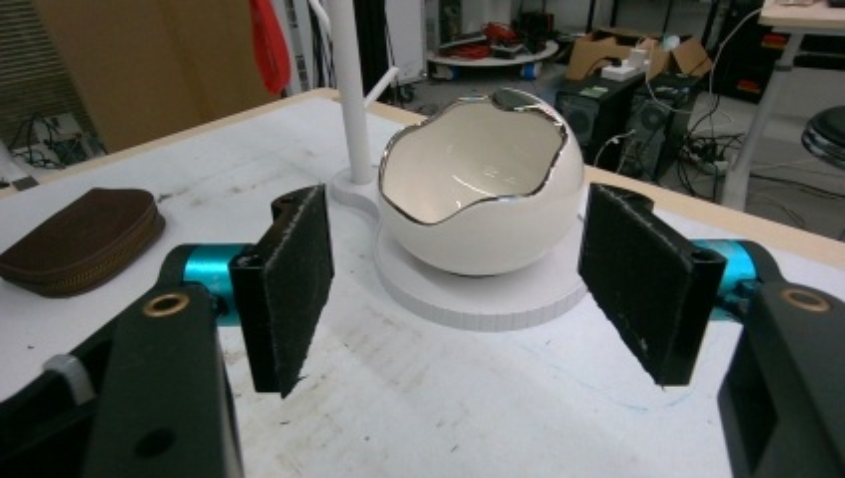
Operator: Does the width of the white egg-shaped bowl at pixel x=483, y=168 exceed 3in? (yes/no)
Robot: Yes
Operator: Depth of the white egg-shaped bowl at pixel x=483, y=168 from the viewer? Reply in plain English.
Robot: Around 12.8in.
